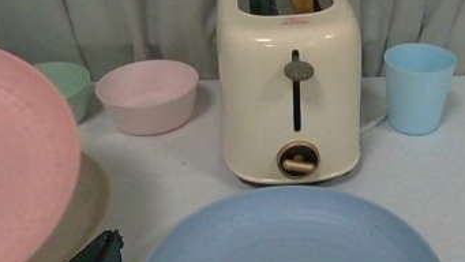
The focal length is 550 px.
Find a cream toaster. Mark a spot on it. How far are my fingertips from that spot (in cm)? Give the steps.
Where the fingertips would meet: pixel (320, 233), depth ≈ 10.0 cm
Cream toaster: pixel (291, 64), depth ≈ 44.2 cm
Ahead = object depth - fingertip depth = 44.2 - 10.0 = 34.2 cm
Right of the fingertips ≈ 0.3 cm
Down from the fingertips ≈ -6.1 cm
Distance = √(ahead² + right² + down²) = √(34.2² + 0.3² + (-6.1)²) = 34.7 cm
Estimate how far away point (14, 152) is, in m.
0.411
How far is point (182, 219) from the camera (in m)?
0.490
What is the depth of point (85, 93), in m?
0.625
